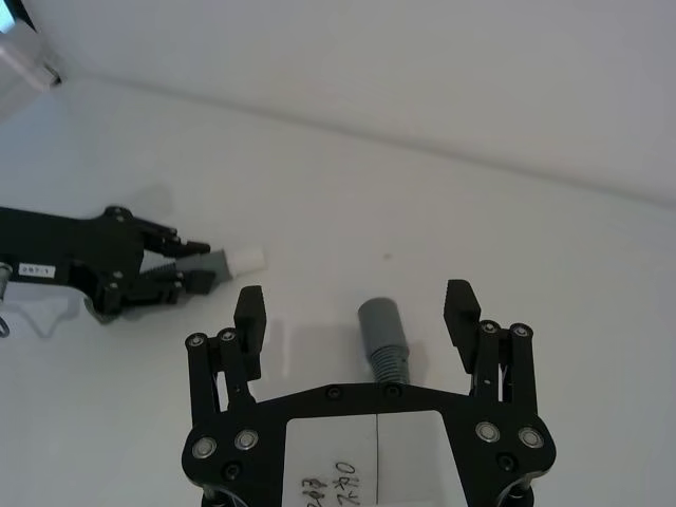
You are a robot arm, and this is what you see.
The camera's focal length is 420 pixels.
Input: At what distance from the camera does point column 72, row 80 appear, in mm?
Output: 603 mm
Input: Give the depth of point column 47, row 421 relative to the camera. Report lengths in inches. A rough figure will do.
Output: 10 in
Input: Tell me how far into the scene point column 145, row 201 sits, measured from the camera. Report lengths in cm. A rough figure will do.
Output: 41 cm
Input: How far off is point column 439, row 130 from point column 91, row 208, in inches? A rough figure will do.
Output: 14 in
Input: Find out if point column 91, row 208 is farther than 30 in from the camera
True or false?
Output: False
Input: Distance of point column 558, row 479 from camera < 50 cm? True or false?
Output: True
